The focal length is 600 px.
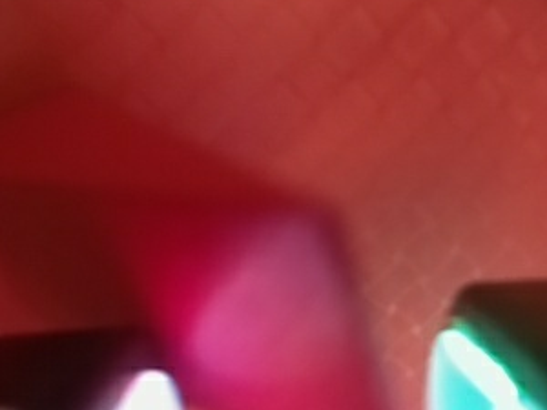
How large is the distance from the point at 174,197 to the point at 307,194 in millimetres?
20

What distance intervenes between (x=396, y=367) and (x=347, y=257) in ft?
0.09

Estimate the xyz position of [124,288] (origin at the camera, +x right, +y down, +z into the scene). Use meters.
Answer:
(-0.023, 0.013, 0.096)

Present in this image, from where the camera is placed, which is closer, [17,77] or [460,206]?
[17,77]

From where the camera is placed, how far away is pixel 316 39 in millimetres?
83

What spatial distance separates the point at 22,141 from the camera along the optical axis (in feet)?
0.27

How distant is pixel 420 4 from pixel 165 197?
0.05 m

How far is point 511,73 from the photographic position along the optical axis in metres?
0.09

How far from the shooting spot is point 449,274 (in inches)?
4.15

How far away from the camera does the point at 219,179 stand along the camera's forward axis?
90 millimetres

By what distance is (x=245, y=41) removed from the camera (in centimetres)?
8.2

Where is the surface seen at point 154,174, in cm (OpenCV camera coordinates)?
(-1.7, -0.4, 8.8)

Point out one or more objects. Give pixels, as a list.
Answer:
- red block [247,321]

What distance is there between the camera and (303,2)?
80 mm

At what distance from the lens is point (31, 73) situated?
7.9cm
